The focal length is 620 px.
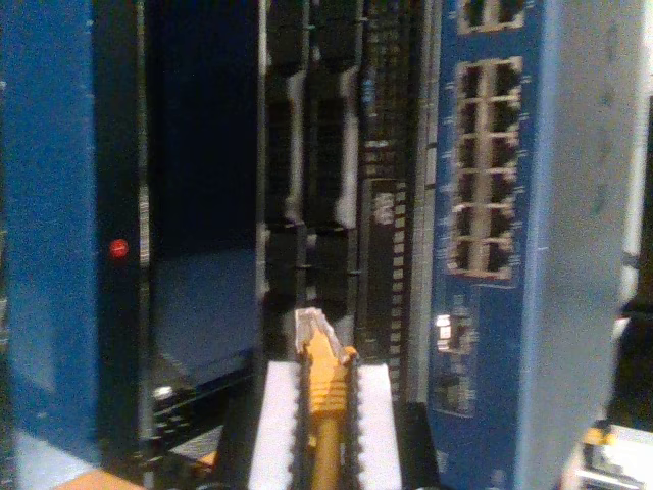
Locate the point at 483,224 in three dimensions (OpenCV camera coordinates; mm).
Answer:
(61, -8, 255)

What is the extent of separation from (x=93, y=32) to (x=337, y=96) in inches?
6.74

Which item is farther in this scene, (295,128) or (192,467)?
(192,467)

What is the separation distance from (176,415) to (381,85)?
261mm

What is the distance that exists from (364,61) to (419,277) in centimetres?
9.5

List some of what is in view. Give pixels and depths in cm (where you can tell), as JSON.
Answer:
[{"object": "cable", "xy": [324, 403]}, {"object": "blue switch", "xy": [490, 256], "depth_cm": 25.4}, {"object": "dark modules", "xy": [307, 204], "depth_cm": 28.6}]

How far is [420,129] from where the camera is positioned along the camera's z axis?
0.257 meters

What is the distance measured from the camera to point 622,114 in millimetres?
377

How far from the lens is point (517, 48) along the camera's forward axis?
9.51 inches

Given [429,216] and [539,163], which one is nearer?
[539,163]

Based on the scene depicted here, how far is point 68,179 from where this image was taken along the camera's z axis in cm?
36.1

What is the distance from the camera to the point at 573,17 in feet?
0.869

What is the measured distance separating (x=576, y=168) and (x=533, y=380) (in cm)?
10.3

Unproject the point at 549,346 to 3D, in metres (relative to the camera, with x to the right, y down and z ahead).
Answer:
(0.095, 0.046, 0.275)

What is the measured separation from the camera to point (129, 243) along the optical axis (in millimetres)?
369

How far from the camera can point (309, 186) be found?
0.933 ft

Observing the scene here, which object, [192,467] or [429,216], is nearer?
[429,216]

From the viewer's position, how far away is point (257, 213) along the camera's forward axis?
30.3 cm
